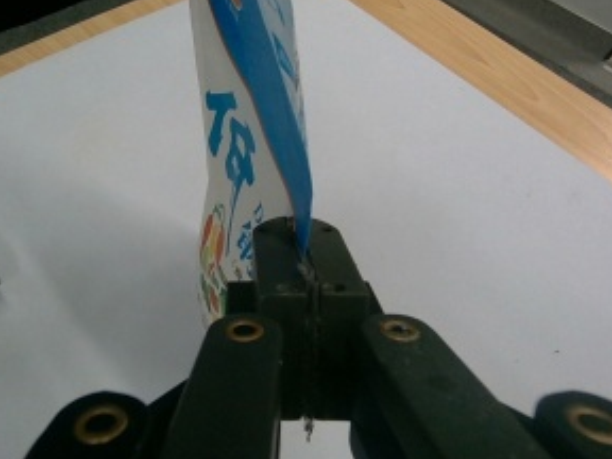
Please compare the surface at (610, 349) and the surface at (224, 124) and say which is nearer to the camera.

Going with the surface at (224, 124).

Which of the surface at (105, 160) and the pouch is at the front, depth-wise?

That's the pouch.

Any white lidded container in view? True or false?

False

